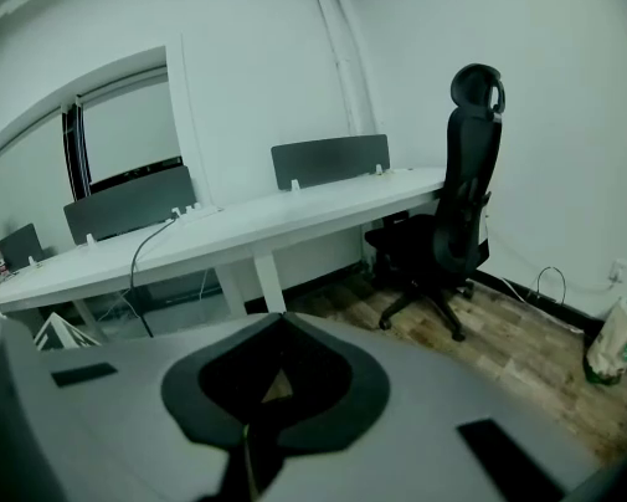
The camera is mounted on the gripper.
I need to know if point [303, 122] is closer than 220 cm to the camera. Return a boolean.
True
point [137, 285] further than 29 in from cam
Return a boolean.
False
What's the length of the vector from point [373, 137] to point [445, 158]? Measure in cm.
My estimate is 47.5 cm.
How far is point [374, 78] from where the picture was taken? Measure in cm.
99.3 cm or so.
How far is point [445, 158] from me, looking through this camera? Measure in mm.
It's about 985 mm away.
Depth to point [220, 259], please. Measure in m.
About 0.422 m from the camera.
